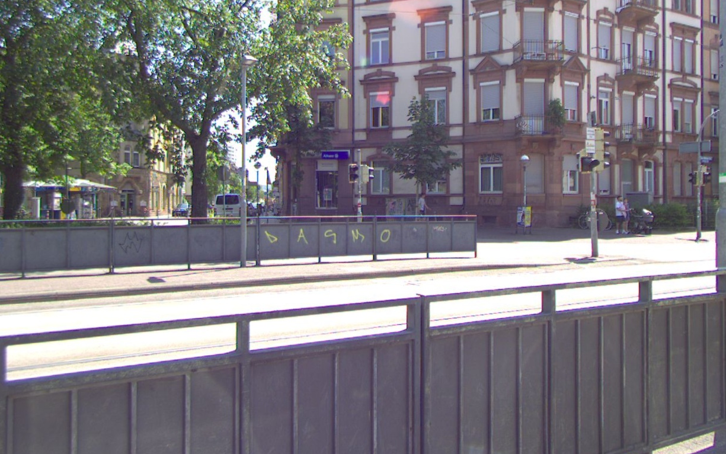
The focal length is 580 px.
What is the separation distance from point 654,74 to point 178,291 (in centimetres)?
3461

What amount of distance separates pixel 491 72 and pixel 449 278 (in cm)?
2265

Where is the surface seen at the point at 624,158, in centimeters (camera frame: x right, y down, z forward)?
(1544, -390, 3456)

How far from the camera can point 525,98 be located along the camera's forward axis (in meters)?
30.6

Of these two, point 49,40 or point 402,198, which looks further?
point 402,198

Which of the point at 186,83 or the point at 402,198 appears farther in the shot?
the point at 402,198

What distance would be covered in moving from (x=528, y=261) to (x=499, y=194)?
17935 millimetres

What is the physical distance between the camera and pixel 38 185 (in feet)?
146

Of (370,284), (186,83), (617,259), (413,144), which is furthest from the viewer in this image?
(413,144)

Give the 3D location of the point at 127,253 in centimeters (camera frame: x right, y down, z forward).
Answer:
(-442, 48, 1090)

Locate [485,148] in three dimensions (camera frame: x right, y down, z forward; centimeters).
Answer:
(658, -408, 3130)

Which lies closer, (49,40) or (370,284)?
(370,284)

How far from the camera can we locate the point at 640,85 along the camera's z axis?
3452cm

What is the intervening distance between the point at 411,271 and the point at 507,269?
205 cm

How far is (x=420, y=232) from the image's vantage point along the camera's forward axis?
46.5 ft

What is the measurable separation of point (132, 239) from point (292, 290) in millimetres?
3676

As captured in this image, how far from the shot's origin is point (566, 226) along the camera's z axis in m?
29.1

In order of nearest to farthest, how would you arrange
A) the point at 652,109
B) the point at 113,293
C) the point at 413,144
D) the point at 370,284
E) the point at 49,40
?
the point at 113,293, the point at 370,284, the point at 49,40, the point at 413,144, the point at 652,109

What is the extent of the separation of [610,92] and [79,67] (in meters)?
27.7

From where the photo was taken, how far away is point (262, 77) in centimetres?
1905

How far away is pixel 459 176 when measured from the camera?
106 feet

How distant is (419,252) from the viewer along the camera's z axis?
14543 mm

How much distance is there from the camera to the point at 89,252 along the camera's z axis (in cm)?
1055
